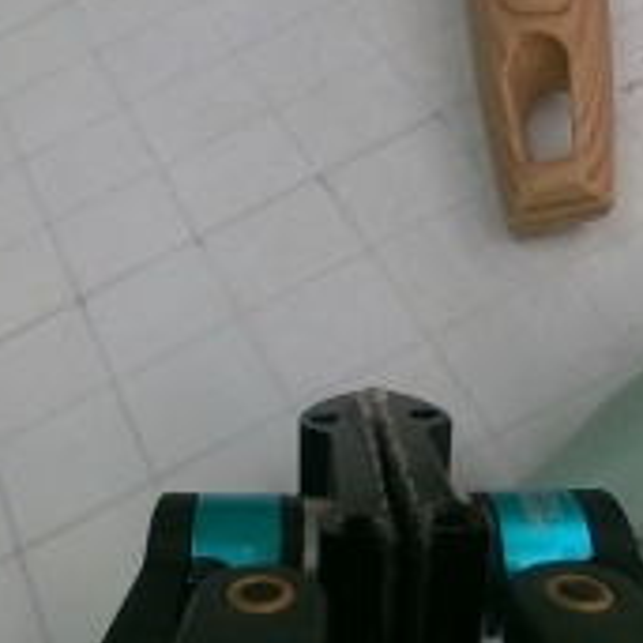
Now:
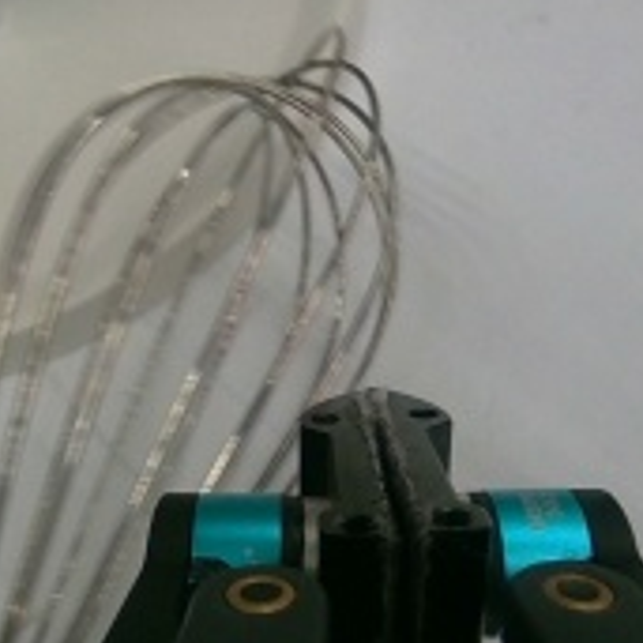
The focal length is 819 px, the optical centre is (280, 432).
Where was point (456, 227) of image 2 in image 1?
out of view
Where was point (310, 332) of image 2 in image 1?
out of view
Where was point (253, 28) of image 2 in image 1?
out of view
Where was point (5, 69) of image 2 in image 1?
out of view
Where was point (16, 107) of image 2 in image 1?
out of view
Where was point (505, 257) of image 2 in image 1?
out of view
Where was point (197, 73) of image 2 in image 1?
out of view
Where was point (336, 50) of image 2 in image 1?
out of view
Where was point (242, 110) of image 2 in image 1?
out of view
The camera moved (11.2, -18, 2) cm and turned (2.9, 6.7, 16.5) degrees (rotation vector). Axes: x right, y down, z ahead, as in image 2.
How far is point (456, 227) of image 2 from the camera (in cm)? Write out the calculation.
Same point in image 1: out of view, so can't triangulate
Depth by eye ≈ 16.7 cm
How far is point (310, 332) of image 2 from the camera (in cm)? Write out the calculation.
Same point in image 1: out of view, so can't triangulate
Depth by eye ≈ 16.4 cm
